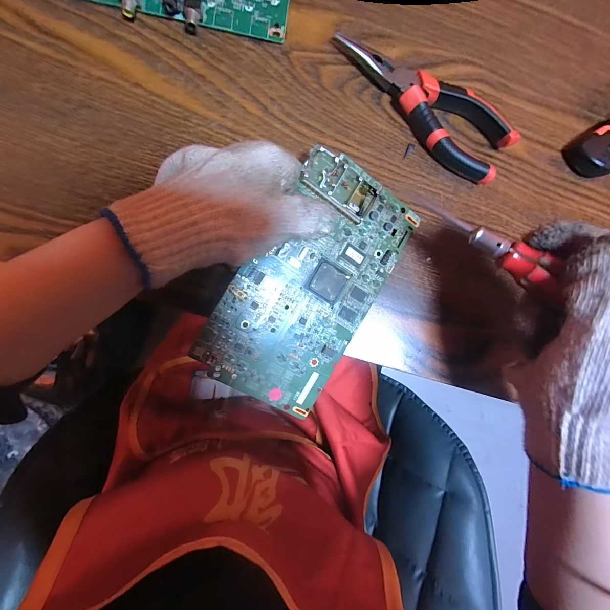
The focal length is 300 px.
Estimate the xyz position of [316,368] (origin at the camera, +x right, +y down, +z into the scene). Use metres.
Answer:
(0.009, 0.050, 0.238)

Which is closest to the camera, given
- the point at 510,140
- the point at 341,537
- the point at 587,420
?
the point at 587,420

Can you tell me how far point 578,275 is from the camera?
156 millimetres

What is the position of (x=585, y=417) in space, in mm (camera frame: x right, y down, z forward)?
(149, 60, 161)

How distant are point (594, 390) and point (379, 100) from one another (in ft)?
0.796

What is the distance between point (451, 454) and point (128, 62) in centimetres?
61.2

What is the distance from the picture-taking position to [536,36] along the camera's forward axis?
0.254m

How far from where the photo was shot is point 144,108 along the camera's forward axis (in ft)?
0.725

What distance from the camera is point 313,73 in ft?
0.776

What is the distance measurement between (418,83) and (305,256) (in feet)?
0.515

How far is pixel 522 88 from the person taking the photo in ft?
0.842

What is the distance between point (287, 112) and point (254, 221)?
125 mm

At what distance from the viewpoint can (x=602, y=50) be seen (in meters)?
0.256

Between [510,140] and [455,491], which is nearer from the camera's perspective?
[510,140]

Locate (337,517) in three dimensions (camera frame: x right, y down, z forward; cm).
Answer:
(2.5, 16.6, 23.6)

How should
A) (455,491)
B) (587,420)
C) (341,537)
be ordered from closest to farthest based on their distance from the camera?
(587,420) < (341,537) < (455,491)

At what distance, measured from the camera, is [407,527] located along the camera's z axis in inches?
19.36

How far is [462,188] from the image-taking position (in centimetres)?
25.3

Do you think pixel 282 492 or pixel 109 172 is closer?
pixel 109 172

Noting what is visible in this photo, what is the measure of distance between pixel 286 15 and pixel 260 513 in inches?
15.26

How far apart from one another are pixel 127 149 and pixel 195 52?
0.291ft

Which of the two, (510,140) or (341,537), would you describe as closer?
(341,537)

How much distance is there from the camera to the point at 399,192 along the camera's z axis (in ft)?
0.813
